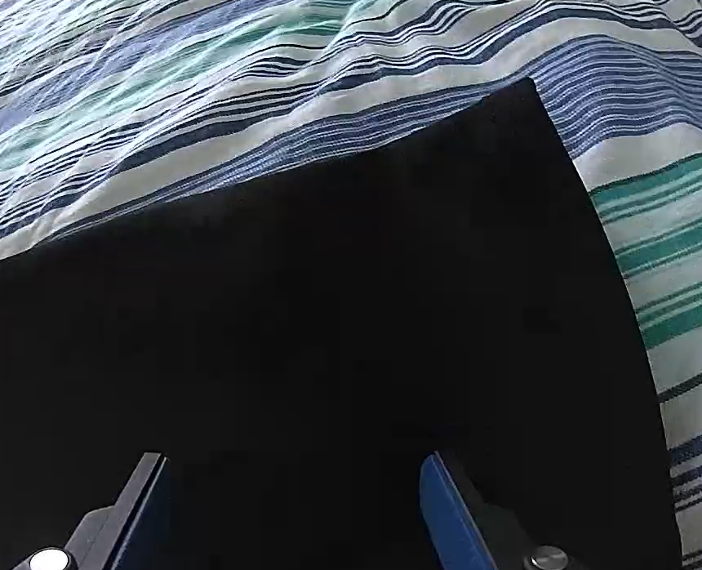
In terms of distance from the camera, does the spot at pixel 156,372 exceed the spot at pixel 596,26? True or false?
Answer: false
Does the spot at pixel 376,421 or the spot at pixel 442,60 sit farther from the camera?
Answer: spot at pixel 442,60
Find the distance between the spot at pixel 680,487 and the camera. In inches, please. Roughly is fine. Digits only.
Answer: 4
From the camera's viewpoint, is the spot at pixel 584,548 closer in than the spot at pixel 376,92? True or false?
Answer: true
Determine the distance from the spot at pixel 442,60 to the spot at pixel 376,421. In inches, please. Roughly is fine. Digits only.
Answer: 6
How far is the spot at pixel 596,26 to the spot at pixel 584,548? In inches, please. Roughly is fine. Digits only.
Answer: 8
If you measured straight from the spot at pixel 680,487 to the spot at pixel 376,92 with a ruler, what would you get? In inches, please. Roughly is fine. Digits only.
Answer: 7
